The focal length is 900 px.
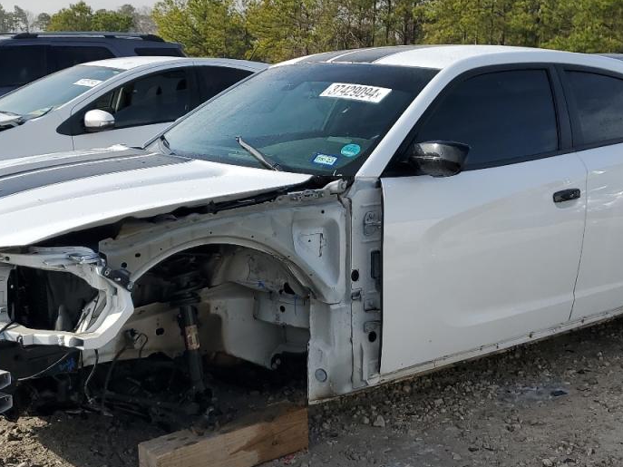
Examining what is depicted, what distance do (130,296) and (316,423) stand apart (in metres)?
1.48

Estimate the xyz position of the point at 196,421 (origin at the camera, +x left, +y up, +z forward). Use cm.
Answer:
(49, -80, 382)

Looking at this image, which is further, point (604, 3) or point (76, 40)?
point (604, 3)

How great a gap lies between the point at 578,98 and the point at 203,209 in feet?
7.74

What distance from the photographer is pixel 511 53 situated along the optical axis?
15.2ft

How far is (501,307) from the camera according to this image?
430 cm

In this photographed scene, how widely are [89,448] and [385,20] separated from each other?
41.2m

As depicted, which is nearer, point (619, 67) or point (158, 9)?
point (619, 67)

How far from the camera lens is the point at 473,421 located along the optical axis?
171 inches

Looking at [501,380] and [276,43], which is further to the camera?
[276,43]

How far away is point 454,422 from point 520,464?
480mm

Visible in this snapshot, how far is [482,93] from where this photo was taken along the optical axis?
14.4 ft

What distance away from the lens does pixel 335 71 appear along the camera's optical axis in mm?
4636

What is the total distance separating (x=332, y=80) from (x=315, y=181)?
0.95 meters

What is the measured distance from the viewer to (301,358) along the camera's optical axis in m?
4.11

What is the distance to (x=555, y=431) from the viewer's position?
4.27 meters

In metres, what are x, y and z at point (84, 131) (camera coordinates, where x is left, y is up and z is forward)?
(1.96, 0.88, 7.78)

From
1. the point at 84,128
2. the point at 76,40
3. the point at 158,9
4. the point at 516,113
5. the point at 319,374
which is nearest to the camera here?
the point at 319,374

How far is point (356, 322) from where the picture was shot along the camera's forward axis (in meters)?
3.82

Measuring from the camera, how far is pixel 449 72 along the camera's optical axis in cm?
430

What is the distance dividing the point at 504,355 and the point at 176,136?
2261 mm

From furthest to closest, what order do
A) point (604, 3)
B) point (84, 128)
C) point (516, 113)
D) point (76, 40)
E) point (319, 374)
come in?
1. point (604, 3)
2. point (76, 40)
3. point (84, 128)
4. point (516, 113)
5. point (319, 374)

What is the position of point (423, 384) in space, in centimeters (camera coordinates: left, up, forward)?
(-59, -80, 473)
